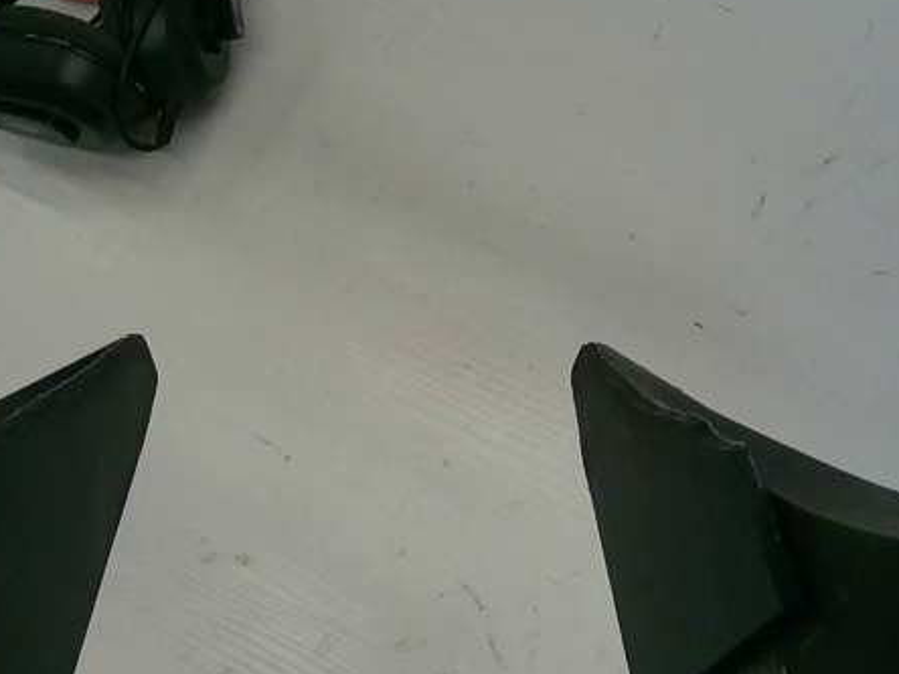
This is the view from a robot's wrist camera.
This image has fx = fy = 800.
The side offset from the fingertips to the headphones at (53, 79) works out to 14.5 centimeters to the left.
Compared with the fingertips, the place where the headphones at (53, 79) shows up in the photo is higher.
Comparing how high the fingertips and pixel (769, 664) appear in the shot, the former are higher.
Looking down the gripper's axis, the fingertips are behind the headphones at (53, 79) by 20.2 centimeters.
